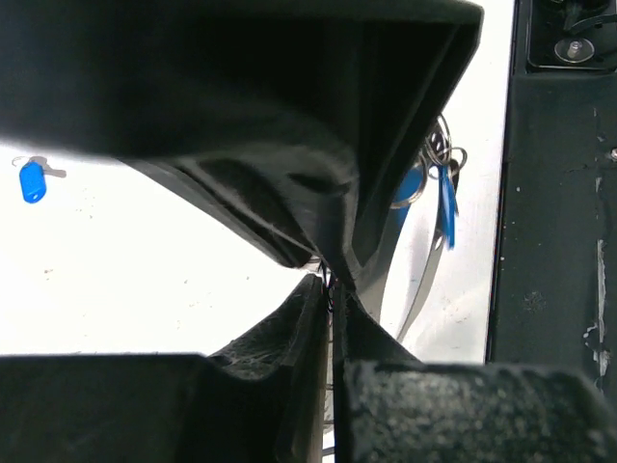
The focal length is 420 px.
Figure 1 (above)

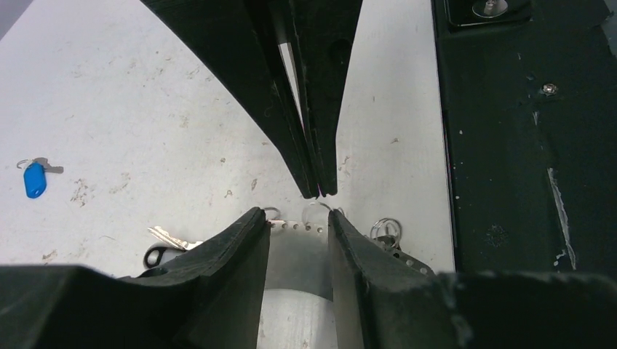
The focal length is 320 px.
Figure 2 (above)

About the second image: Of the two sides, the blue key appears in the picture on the left.
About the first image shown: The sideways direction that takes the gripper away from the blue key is right.
